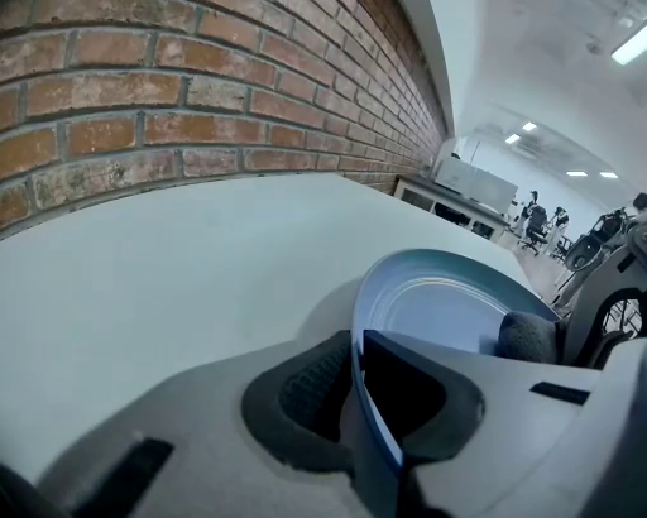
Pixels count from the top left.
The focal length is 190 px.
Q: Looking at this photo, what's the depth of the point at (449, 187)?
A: 1195 millimeters
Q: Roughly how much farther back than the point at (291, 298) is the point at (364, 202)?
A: 249 millimeters
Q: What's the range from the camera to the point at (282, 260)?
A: 198 millimeters
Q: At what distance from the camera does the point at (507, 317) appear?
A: 134 millimeters
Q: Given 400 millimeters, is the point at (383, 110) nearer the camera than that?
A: no
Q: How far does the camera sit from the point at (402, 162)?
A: 1125 millimeters
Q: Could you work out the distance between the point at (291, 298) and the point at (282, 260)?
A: 51 millimeters
